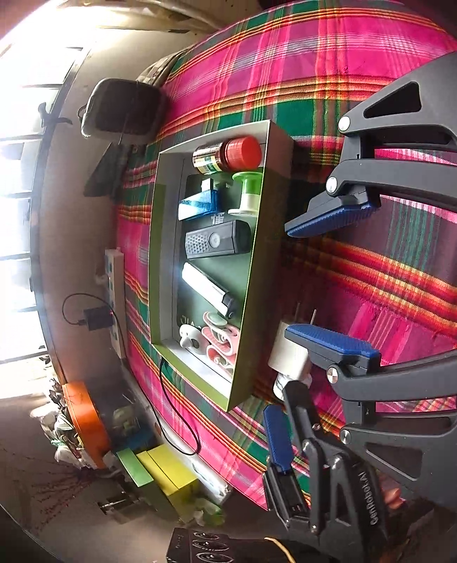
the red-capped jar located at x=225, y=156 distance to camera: 15cm.
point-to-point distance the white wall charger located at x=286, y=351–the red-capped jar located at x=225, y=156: 16cm.
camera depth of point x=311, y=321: 15cm.
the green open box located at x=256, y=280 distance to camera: 15cm.
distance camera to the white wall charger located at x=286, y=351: 15cm.
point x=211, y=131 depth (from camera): 20cm.
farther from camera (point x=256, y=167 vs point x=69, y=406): Point x=69, y=406.
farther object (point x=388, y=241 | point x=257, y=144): Point x=257, y=144.
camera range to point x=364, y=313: 13cm.
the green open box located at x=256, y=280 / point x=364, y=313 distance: 8cm.
